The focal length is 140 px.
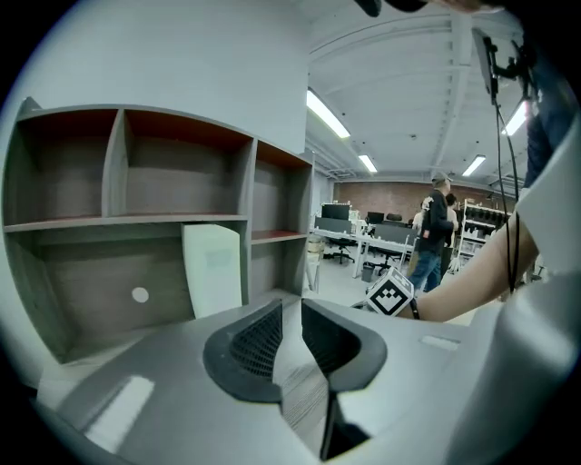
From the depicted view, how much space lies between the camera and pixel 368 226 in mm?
2631

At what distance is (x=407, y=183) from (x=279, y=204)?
572.8 centimetres

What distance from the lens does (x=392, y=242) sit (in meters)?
1.928

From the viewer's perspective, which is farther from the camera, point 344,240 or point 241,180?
point 344,240

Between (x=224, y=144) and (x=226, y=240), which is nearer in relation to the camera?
(x=226, y=240)

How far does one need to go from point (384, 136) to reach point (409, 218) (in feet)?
10.504

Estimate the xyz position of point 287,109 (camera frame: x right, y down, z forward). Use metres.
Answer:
(-0.017, -0.570, 0.508)

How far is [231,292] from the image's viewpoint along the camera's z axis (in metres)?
0.192

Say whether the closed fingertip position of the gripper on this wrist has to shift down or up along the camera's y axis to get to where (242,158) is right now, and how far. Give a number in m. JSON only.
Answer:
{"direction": "up", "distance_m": 0.258}

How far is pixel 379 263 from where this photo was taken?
3140 mm

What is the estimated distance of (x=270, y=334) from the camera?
0.279 feet

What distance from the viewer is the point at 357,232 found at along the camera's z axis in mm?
2497

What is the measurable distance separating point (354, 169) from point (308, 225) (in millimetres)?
5165

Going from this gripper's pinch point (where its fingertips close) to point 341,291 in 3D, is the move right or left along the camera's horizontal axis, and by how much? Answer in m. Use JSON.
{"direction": "right", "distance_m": 0.775}

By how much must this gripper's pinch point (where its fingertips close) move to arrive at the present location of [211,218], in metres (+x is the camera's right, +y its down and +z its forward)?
(-0.178, -0.083, 0.159)

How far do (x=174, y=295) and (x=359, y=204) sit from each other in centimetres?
588.5

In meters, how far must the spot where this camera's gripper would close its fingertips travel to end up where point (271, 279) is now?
0.523

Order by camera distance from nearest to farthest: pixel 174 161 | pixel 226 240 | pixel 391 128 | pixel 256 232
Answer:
1. pixel 226 240
2. pixel 174 161
3. pixel 256 232
4. pixel 391 128

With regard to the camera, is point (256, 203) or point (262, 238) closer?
point (262, 238)

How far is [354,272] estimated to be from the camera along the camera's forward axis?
245.8cm

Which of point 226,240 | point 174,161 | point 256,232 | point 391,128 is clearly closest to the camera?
point 226,240

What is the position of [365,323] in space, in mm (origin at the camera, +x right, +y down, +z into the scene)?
(41, 51, 62)

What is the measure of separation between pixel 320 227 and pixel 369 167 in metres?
2.700

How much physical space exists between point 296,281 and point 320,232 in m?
2.488

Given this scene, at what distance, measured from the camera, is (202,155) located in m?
0.328

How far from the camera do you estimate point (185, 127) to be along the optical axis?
219mm

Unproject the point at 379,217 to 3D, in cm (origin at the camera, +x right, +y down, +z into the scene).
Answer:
(320.8, -52.9, 447.6)
